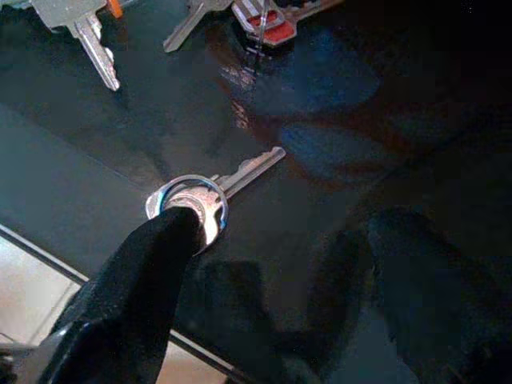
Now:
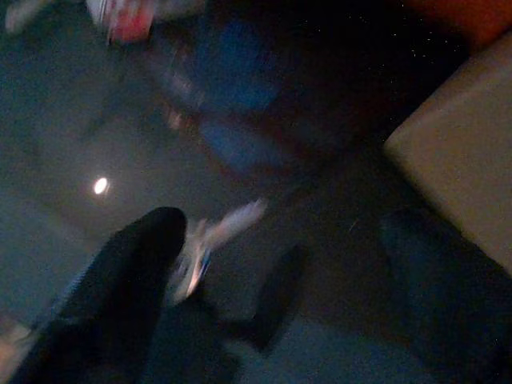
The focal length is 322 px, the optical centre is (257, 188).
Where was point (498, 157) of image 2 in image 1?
out of view
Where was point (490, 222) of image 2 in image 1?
out of view
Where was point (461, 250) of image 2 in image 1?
on the gripper
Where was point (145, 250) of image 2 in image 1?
on the gripper
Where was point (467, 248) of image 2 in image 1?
on the gripper
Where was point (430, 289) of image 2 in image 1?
on the gripper
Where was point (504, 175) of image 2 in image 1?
out of view
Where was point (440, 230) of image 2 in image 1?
on the gripper
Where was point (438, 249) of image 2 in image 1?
on the gripper
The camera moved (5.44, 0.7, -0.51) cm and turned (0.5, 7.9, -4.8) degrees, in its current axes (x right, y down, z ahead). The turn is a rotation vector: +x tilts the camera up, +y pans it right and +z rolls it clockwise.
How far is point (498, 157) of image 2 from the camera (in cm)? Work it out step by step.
In image 1: out of view, so can't triangulate
Depth by eye ~ 10.8 cm
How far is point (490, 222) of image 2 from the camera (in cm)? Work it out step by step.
In image 1: out of view, so can't triangulate
Depth by eye ~ 12.4 cm
